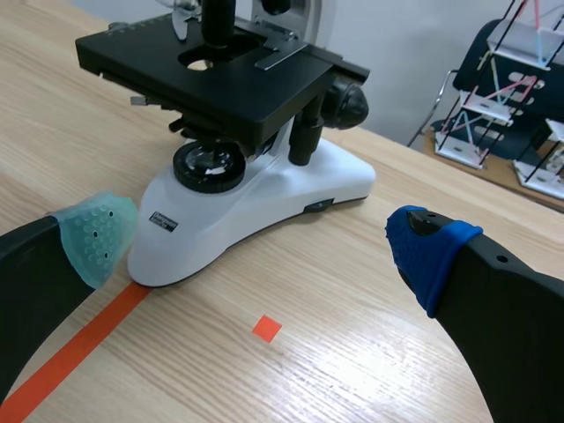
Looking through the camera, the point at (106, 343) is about 0.26 m away.
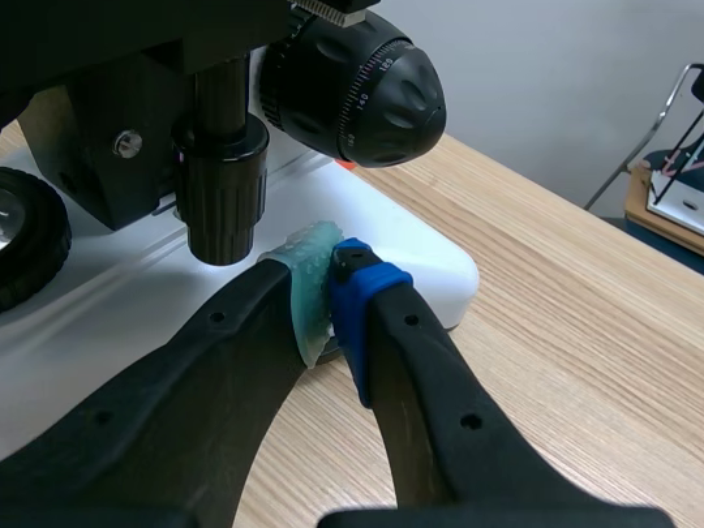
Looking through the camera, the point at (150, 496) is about 0.07 m away.
